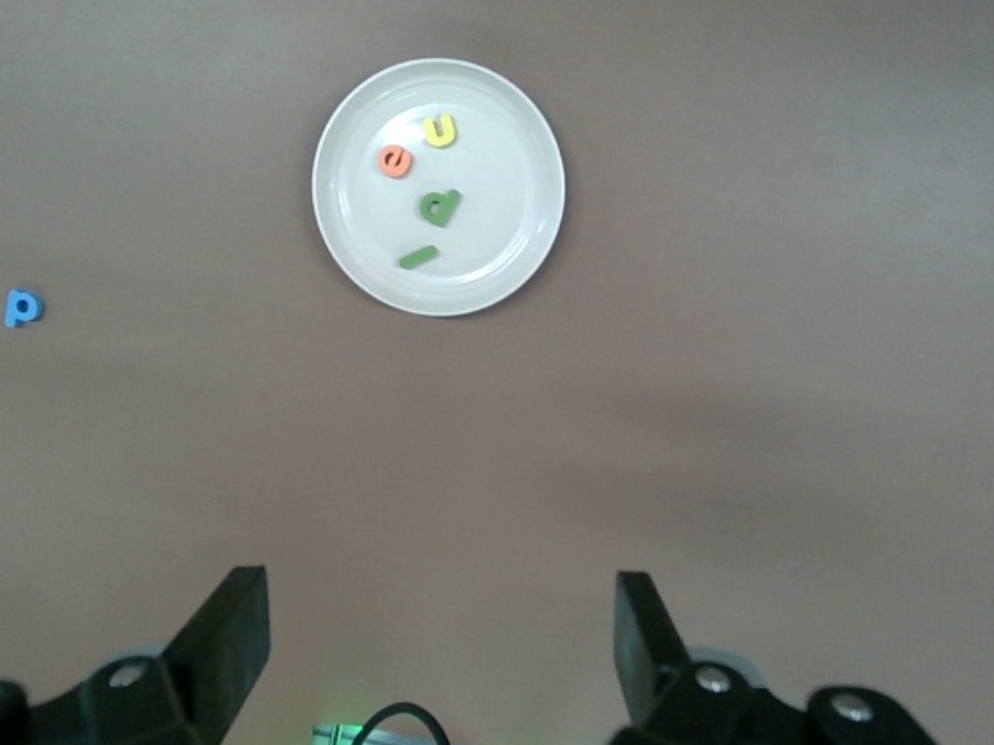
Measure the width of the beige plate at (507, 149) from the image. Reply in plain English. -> The true width of the beige plate at (507, 149) is 200 mm.
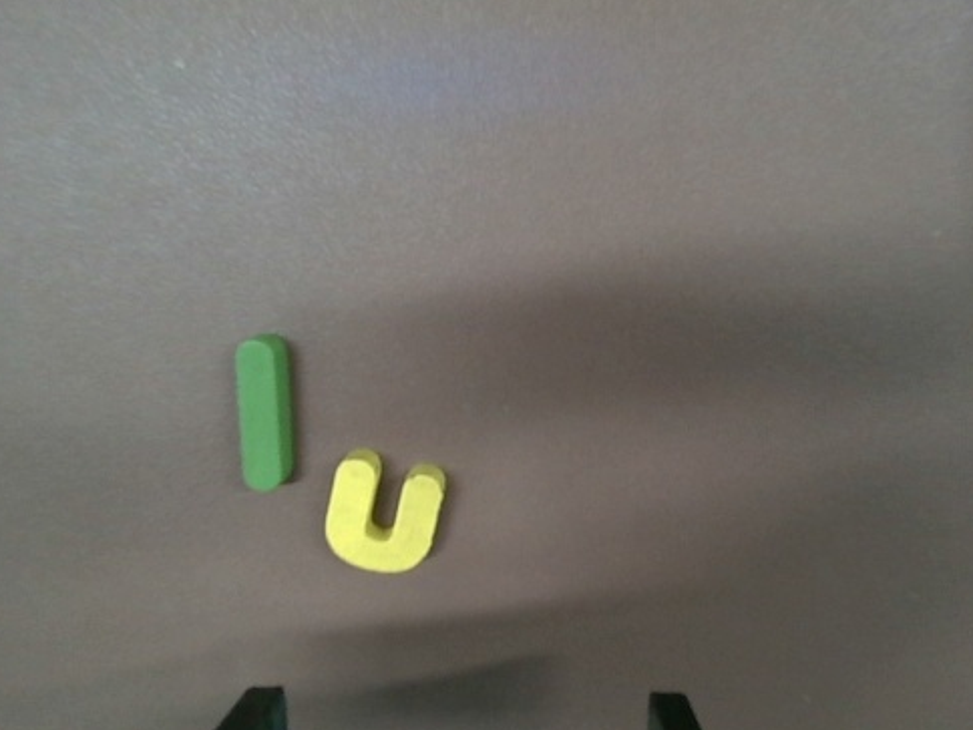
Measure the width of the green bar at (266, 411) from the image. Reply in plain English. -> The true width of the green bar at (266, 411) is 11 mm.
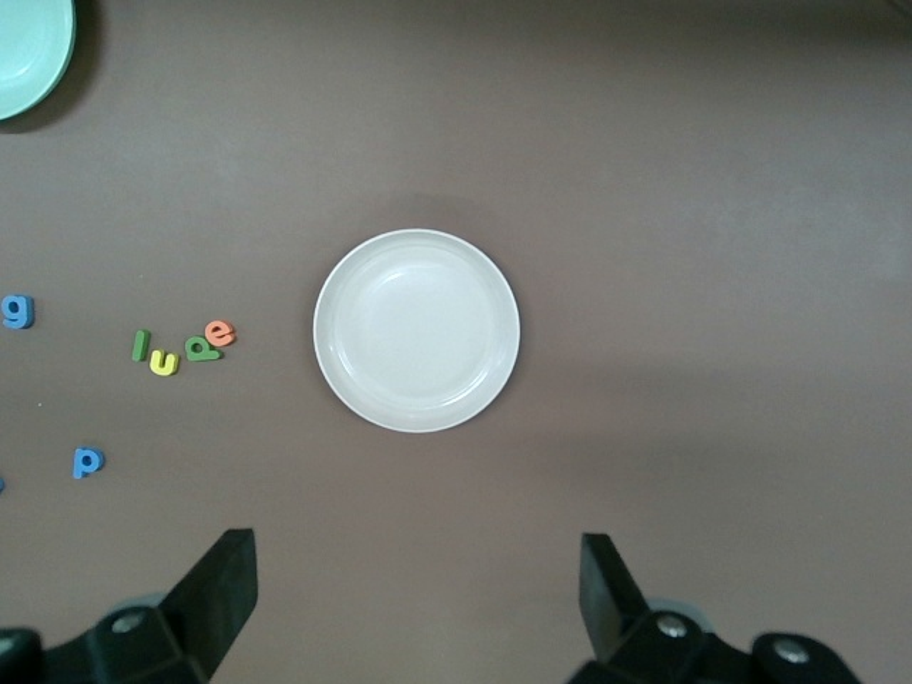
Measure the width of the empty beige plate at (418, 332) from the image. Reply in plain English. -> The true width of the empty beige plate at (418, 332) is 200 mm.
